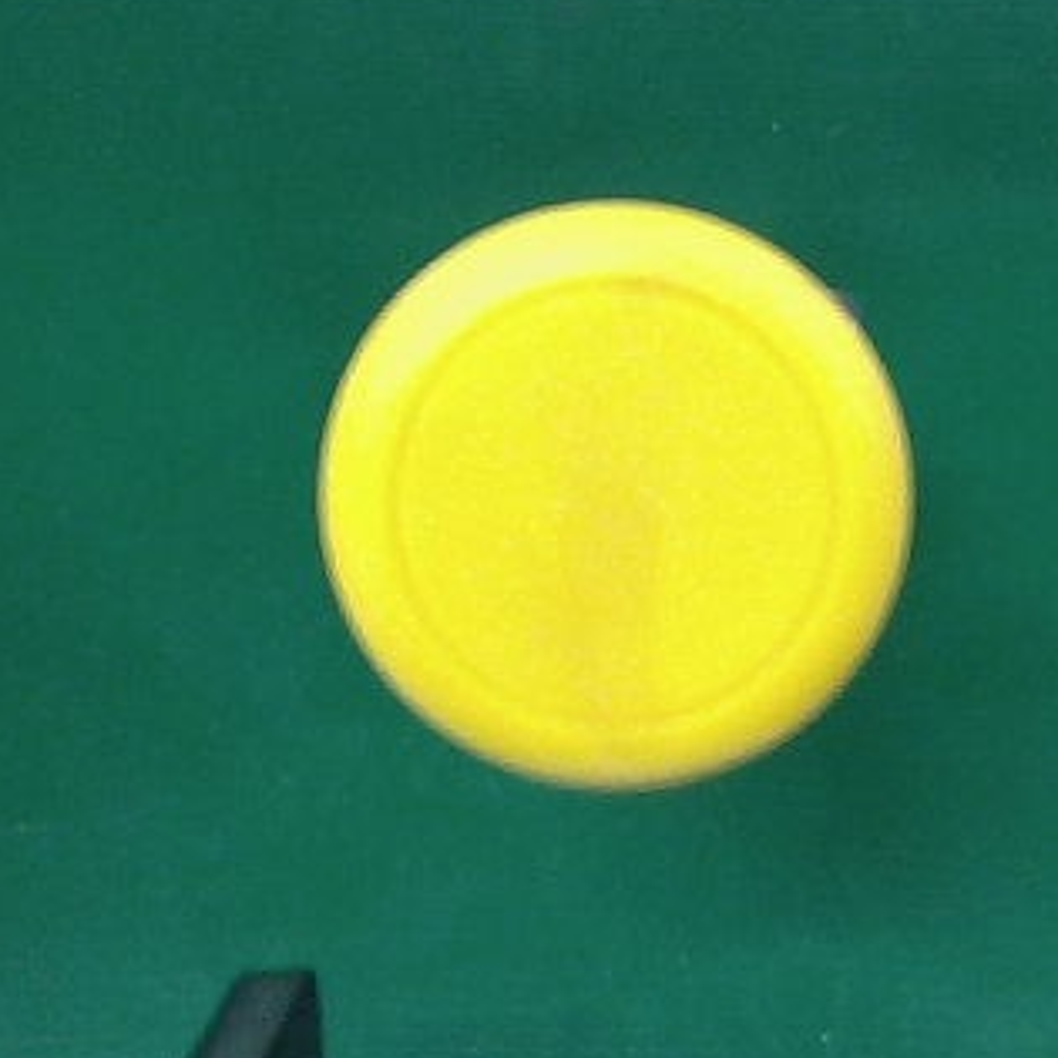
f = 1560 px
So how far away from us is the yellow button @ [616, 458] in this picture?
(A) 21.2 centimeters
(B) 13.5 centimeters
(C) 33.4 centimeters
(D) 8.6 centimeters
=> B
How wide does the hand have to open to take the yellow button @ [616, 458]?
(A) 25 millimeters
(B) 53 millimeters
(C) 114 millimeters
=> B
